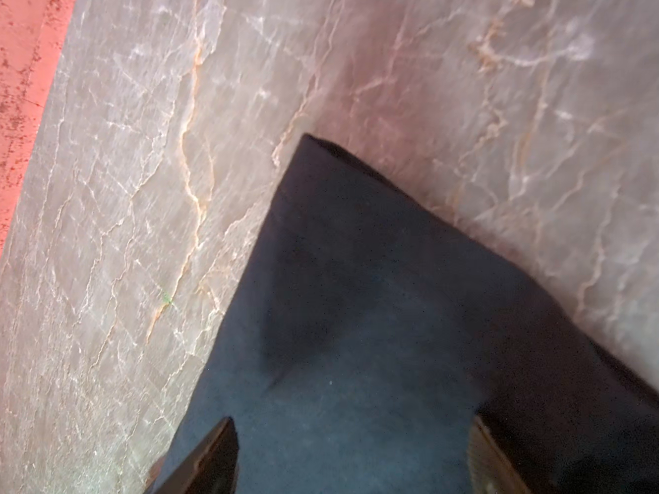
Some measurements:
From the end effector fingertips to the cloth at (386, 330) it is 0.03 m.
